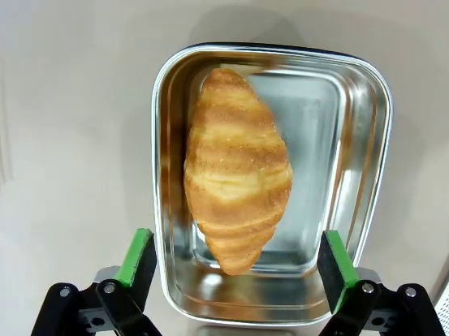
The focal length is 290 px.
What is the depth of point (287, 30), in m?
0.182
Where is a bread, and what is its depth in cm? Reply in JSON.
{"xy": [239, 170], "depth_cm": 16.4}
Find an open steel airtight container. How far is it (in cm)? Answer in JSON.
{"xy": [377, 149], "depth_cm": 15.1}
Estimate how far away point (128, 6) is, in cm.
18.0
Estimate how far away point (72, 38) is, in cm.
18.8
